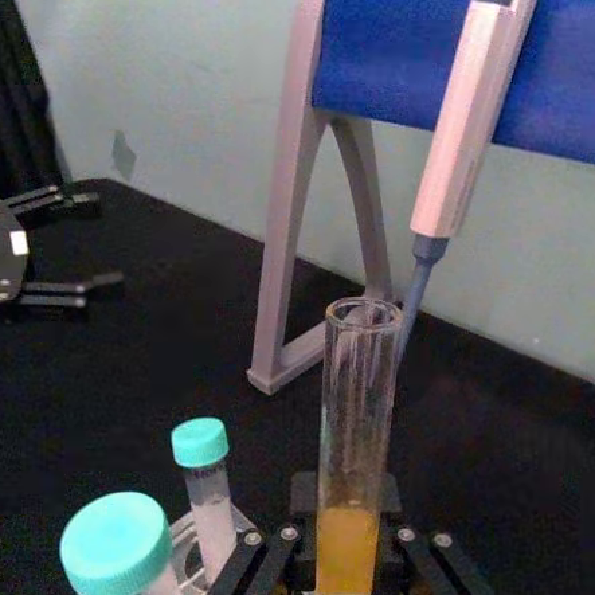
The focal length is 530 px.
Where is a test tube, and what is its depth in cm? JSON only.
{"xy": [371, 335], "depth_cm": 10.9}
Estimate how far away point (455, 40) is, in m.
0.254
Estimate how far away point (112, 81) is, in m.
0.692
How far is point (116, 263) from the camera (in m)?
0.587
